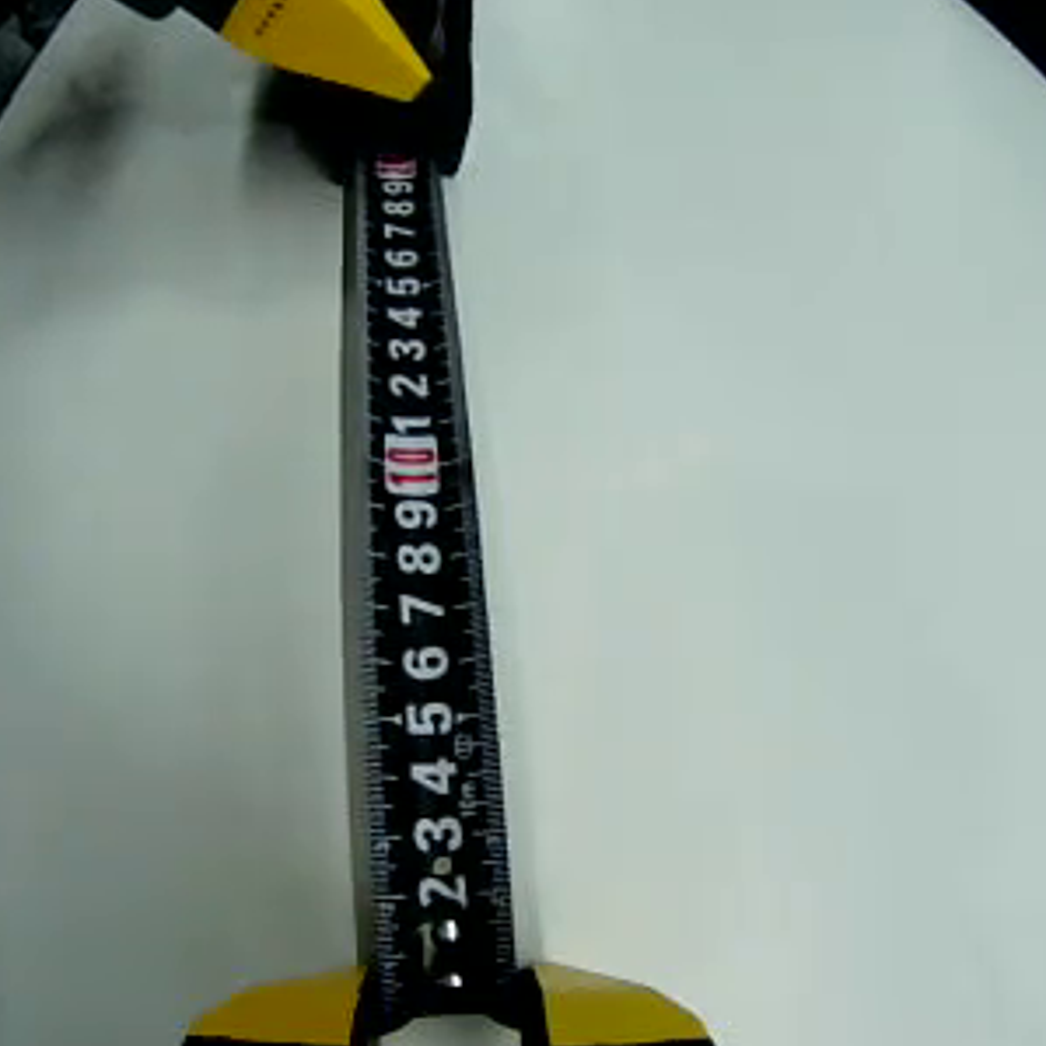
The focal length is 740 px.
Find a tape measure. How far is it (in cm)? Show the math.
Location: (425, 795)
Edge pixels: (352, 596), (481, 586)
Size in pixels = √((481 - 352)² + (596 - 586)²) = 129 px
True size ≈ 2.3 cm
Depth = focal length · true size / size in pixels = 740 · 2.3 / 129 = 13.2 cm
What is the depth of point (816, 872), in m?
0.127
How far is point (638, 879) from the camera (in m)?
0.128
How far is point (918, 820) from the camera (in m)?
0.128
